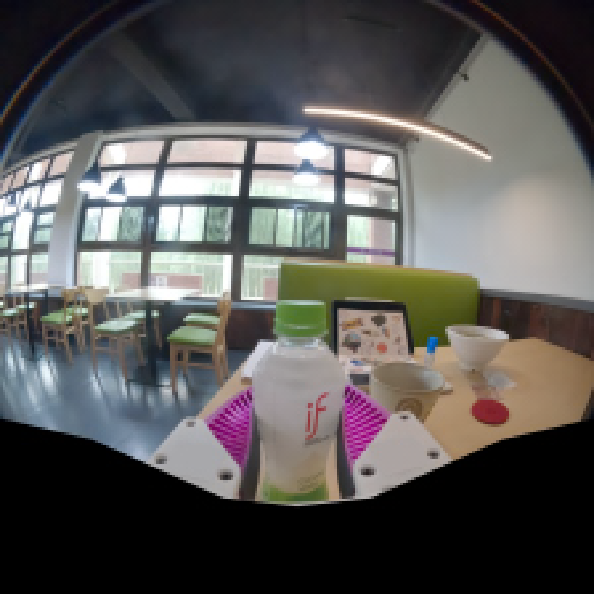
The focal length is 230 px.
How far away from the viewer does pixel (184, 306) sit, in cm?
about 270.1 cm

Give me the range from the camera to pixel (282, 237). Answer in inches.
about 120.6 in

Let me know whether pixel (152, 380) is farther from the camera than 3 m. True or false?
false

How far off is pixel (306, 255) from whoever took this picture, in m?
about 3.110 m

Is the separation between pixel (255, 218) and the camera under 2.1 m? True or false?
false

